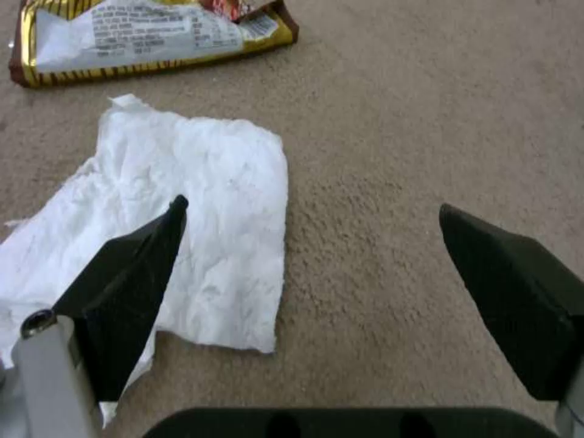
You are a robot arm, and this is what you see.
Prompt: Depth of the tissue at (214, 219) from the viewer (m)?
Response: 0.160 m.

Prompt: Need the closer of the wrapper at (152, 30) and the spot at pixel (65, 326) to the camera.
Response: The spot at pixel (65, 326).

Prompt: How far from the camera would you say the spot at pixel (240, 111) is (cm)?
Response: 20.7 cm.

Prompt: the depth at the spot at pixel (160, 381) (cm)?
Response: 13.2 cm.

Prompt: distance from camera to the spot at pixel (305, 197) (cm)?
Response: 18.5 cm.

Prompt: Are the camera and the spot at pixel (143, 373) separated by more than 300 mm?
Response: No.

